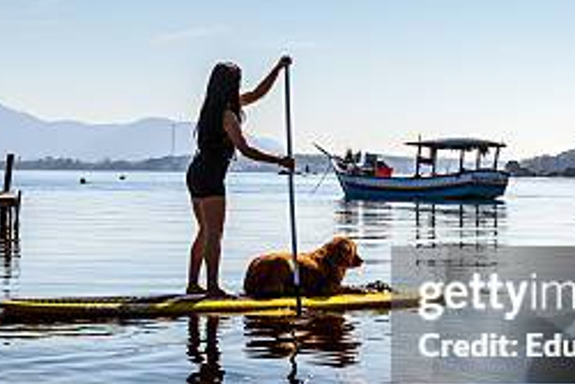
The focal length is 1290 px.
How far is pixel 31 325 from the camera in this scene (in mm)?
15088

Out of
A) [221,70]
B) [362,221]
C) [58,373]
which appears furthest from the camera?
[362,221]

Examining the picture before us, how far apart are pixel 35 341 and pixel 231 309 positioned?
269 cm

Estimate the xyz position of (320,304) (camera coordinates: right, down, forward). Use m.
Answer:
(0.42, 1.43, 16.41)

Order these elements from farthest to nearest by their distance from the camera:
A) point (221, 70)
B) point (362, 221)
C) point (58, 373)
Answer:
point (362, 221)
point (221, 70)
point (58, 373)

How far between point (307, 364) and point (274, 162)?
333cm

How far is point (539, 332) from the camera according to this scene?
52.7 ft

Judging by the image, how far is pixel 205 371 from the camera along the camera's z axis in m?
11.7

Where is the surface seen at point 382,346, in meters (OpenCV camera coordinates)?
(1.01, 1.64, 13.78)

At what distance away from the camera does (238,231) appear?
48341 mm

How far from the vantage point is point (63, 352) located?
12797 millimetres

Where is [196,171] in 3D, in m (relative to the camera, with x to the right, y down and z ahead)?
(-1.10, -0.25, 15.52)

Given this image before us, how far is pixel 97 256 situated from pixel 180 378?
20813 mm

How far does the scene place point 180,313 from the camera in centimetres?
1546

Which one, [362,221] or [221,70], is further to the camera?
[362,221]

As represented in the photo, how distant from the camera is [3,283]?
75.0 feet

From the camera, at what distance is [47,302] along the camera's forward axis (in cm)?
1552

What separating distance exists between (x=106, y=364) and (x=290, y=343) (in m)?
2.51

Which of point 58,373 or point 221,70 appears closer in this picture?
point 58,373

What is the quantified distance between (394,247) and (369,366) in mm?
23987

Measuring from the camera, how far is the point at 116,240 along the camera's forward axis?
3987 cm

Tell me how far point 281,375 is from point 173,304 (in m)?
4.28
